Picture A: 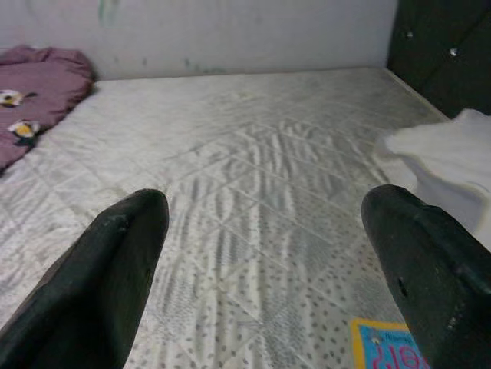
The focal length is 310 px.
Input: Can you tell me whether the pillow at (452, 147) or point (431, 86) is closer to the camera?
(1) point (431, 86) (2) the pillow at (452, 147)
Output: 2
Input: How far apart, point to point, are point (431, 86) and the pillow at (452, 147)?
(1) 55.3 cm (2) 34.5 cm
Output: 1
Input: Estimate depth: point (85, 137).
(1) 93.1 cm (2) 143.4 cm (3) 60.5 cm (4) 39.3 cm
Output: 1
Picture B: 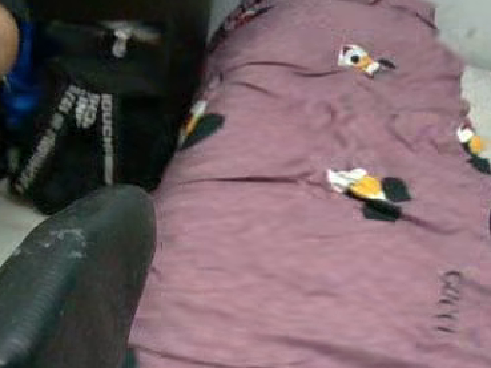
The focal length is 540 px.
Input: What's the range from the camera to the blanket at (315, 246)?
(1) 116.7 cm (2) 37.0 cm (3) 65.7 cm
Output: 3
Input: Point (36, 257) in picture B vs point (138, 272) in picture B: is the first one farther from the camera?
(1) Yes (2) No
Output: 2
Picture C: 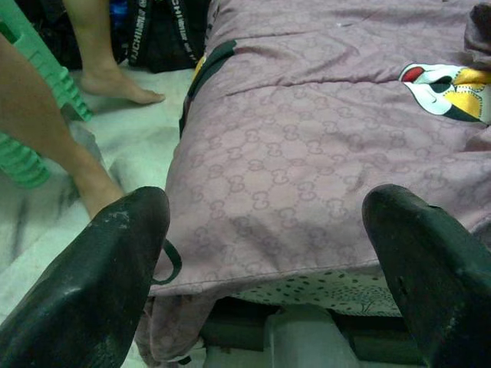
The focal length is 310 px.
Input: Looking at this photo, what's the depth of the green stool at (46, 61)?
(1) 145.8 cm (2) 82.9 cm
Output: 2
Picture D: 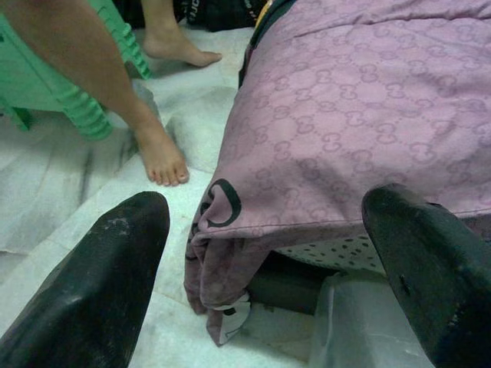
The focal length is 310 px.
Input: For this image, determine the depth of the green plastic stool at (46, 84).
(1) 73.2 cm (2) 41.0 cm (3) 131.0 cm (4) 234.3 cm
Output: 1
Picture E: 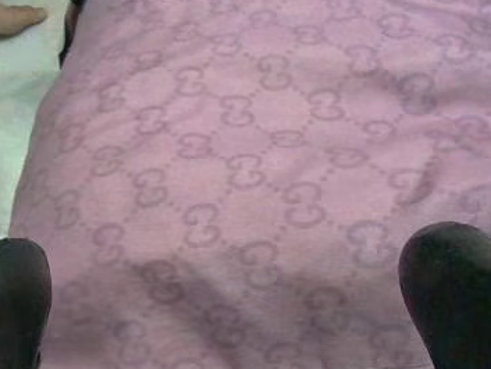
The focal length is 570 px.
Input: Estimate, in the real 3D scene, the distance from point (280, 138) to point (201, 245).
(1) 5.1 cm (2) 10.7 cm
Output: 1
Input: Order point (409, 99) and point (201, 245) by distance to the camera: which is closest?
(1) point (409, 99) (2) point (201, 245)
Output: 2
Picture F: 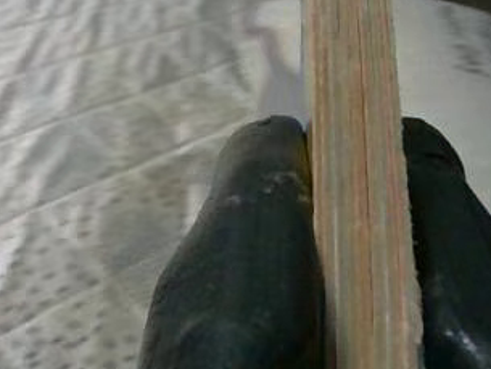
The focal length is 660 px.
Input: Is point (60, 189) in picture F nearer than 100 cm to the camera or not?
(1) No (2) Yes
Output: 2
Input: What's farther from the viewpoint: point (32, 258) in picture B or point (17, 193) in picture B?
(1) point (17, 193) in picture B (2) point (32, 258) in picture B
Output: 1
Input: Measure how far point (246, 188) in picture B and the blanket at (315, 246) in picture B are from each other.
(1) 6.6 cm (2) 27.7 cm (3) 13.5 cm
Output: 3
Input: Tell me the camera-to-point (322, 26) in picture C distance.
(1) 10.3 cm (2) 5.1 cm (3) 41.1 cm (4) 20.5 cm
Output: 3
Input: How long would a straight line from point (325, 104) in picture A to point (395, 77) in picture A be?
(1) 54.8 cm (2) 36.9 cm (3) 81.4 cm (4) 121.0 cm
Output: 2
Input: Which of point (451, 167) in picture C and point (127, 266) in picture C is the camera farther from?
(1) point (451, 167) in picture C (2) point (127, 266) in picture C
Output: 1
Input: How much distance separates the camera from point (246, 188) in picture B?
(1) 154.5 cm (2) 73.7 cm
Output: 2
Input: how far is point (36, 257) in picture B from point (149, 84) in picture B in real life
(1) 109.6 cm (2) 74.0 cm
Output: 1
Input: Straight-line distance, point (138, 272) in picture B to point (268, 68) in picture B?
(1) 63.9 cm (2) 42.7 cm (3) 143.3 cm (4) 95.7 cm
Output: 4
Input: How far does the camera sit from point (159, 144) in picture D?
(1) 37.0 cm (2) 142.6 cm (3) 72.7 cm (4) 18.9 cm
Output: 3
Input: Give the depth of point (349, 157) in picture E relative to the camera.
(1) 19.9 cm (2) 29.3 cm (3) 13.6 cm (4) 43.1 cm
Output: 1
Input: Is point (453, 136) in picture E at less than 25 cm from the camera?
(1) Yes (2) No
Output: 1
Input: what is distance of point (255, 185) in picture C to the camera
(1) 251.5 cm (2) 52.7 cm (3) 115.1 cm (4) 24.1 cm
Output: 4
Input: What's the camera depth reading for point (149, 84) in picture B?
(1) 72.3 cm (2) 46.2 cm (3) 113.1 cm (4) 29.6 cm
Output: 3
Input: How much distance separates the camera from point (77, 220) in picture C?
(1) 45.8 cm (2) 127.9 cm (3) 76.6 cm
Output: 3
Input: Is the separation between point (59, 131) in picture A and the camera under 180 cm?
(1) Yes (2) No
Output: 1
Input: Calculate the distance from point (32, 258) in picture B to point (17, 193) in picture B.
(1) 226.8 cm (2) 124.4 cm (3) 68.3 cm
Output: 2
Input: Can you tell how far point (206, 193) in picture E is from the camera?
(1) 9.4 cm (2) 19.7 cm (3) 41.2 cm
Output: 2
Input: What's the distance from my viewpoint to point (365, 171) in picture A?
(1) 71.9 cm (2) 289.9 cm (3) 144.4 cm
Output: 1
